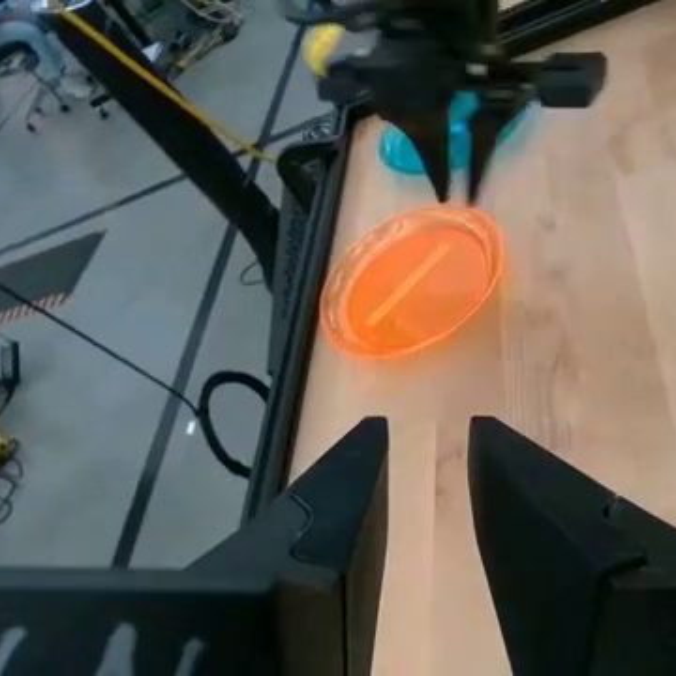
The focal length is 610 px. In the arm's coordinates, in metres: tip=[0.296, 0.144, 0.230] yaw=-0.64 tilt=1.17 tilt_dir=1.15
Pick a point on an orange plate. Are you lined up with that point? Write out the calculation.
Orange plate: pixel (414, 282)
Going straight down, the gripper lands: below the picture
Gap right in the picture ≈ -0.094 m
Gap up in the picture ≈ 0.320 m
Picture right, in the arm's axes = (cos(yaw), sin(yaw)) = (cos(-0.64), sin(-0.64)) = (0.802, -0.597)
Picture up, in the arm's axes = (-sin(yaw), cos(yaw)) = (0.597, 0.802)
Move = gap right × picture right + gap up × picture up = -0.094 × (0.802, -0.597) + 0.320 × (0.597, 0.802) = (0.116, 0.313) m
Goal = tip + move = (0.296, 0.144) + (0.116, 0.313) = (0.412, 0.457) m
Distance to move = √(0.116² + 0.313²) = 0.334 m
Lined up (within 0.02 m)? 0.334 ≥ 0.02, so no
